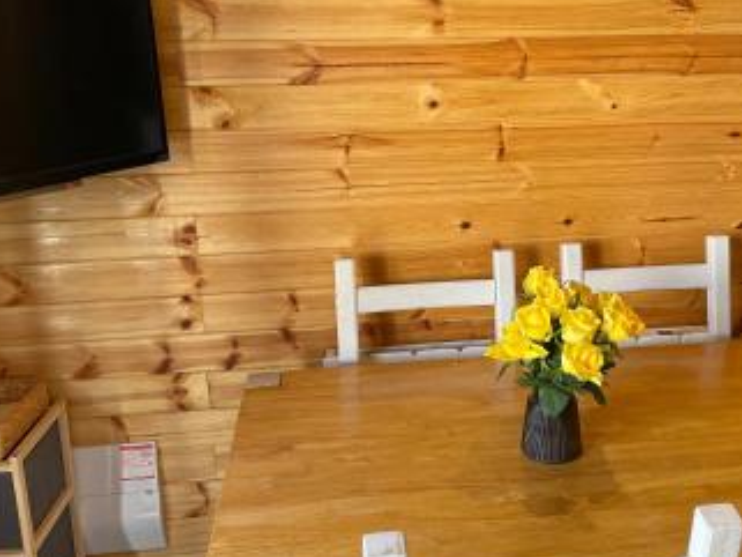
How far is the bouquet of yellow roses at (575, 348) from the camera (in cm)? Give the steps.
Edge pixels: (610, 292), (547, 413)
Real size ≈ 24.4 cm
Apparent size = √((610 − 547)² + (413 − 292)²) = 136 px
Focal length ≈ 800 px
Distance = focal length × real size / apparent size = 800 × 24.4 / 136 = 143.5 cm
